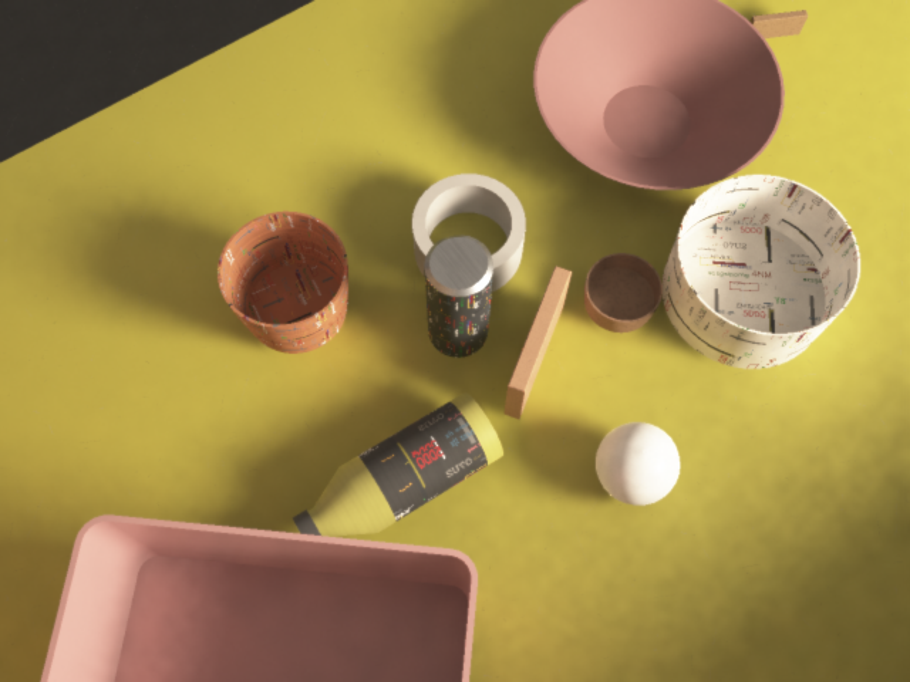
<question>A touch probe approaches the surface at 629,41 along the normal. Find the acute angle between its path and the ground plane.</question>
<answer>49 degrees</answer>
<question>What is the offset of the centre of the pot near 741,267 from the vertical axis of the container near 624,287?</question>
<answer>11.3 centimeters</answer>
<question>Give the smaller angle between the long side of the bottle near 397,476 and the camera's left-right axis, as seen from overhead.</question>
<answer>32 degrees</answer>
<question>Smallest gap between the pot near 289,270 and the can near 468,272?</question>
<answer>6.7 centimeters</answer>
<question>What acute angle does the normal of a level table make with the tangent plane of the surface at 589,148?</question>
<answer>49 degrees</answer>
